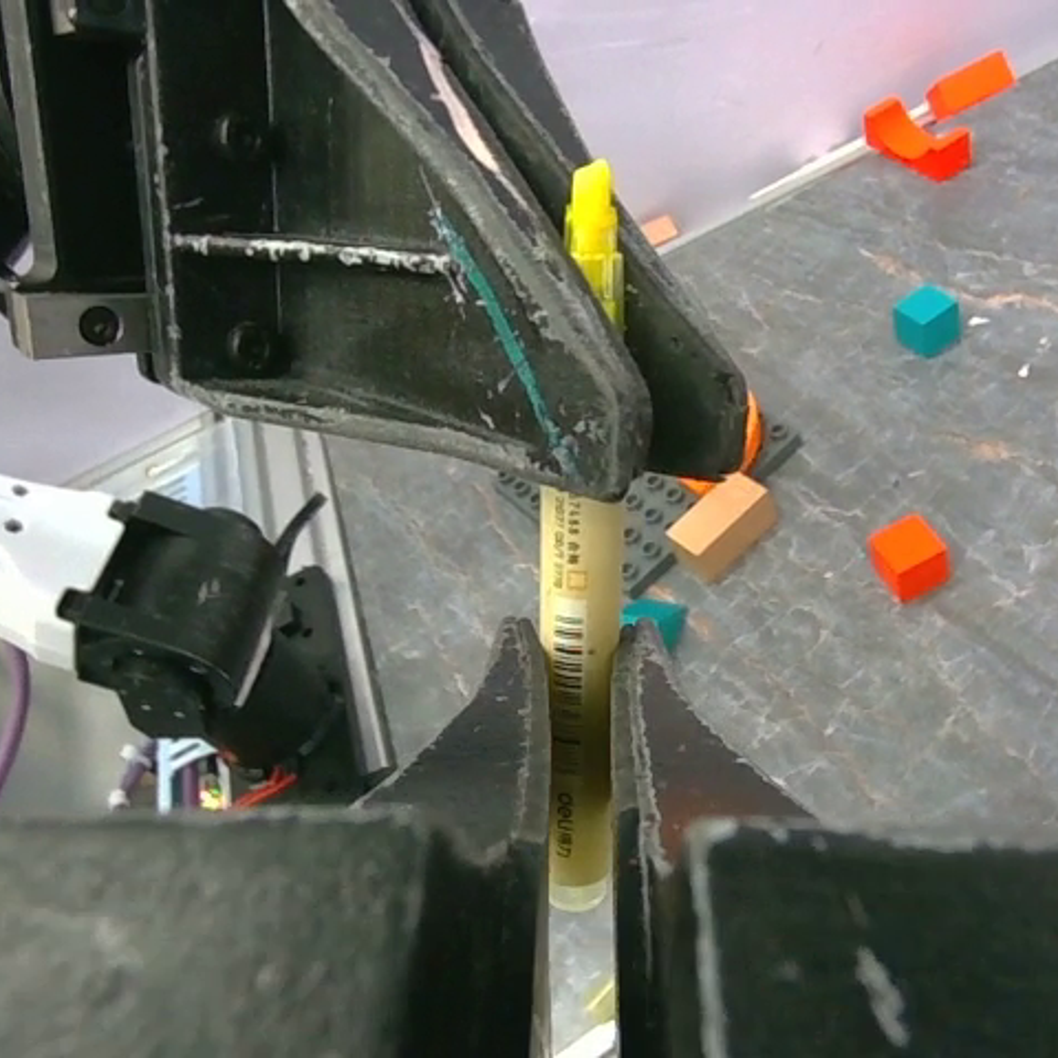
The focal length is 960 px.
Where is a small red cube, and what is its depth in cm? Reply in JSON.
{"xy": [909, 554], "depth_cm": 42.1}
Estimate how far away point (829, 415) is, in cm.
51.7
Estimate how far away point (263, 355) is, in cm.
14.8
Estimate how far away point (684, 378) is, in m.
0.116
